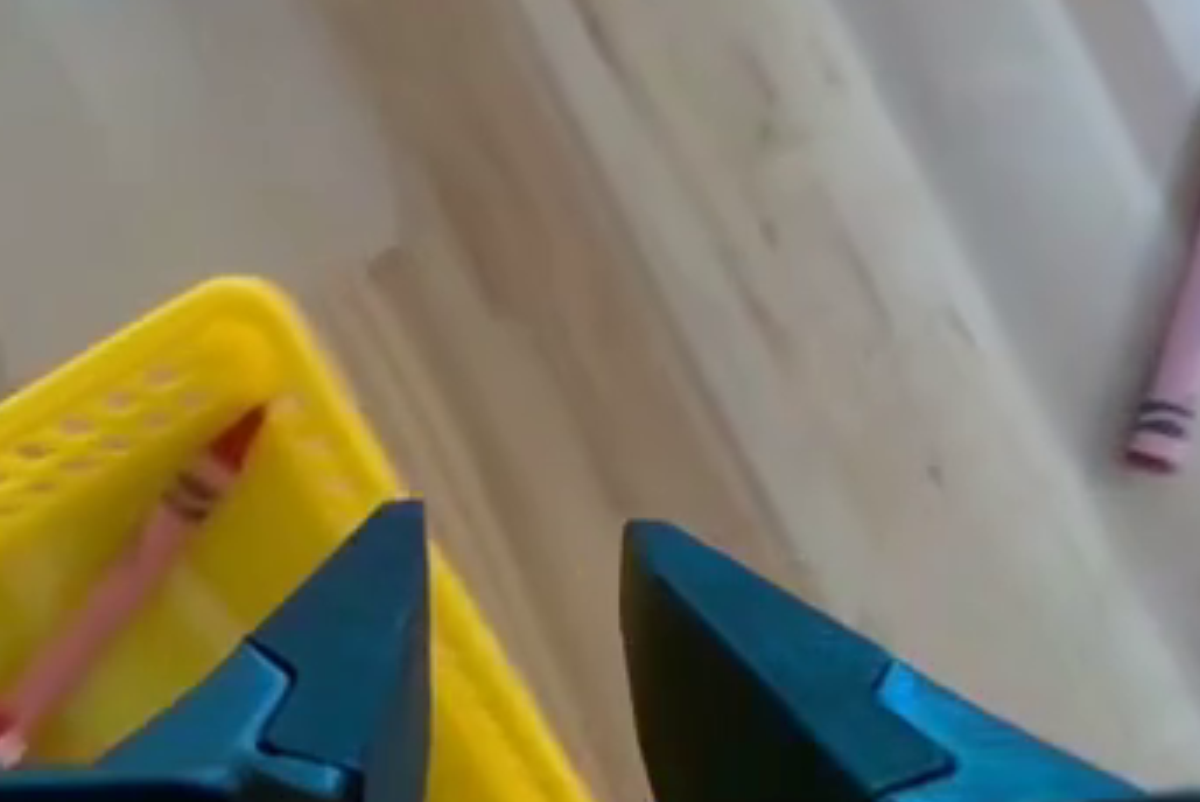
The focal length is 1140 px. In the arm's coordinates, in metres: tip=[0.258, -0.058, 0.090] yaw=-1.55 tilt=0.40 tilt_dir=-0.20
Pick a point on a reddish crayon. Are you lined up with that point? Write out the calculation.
Reddish crayon: at (117, 604)
Spot straight below the gripper: (453, 480)
Gap right in the picture ≈ -0.059 m
Gap up in the picture ≈ -0.021 m
Picture right, in the arm's axes = (cos(yaw), sin(yaw)) = (cos(-1.55), sin(-1.55)) = (0.021, -1.000)
Picture up, in the arm's axes = (-sin(yaw), cos(yaw)) = (1.000, 0.021)
Move = gap right · picture right + gap up · picture up = -0.059 · (0.021, -1.000) + (-0.021) · (1.000, 0.021) = (-0.022, 0.059) m
New position = tip + move = (0.258, -0.058) + (-0.022, 0.059) = (0.236, 0.001) m
Distance to move = √((-0.022)² + 0.059²) = 0.063 m
Lined up (within 0.02 m)? 0.063 ≥ 0.02, so no
